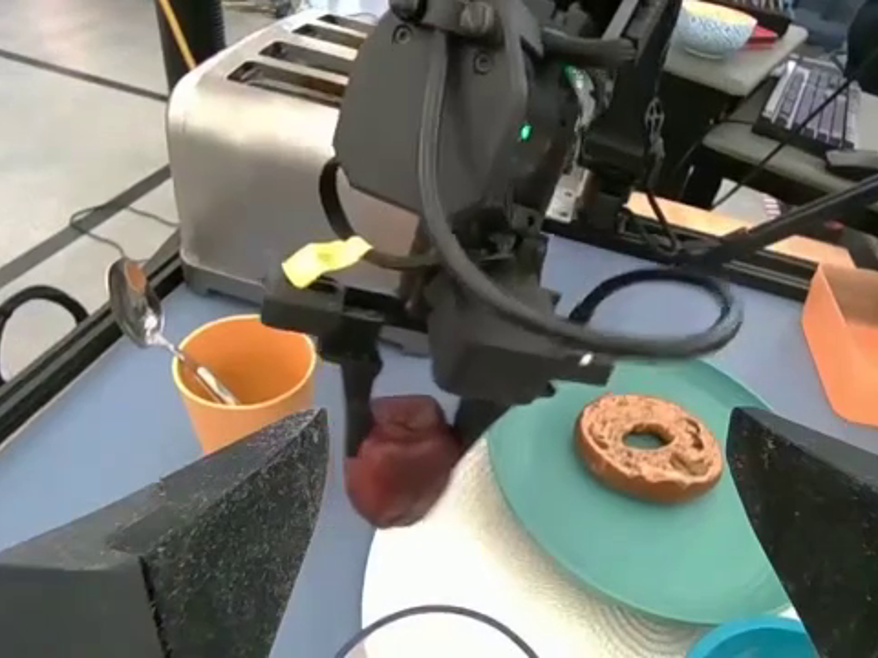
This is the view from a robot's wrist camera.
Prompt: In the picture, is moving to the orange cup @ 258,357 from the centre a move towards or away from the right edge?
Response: away from

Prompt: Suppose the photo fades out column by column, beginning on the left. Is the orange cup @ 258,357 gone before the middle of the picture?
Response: yes

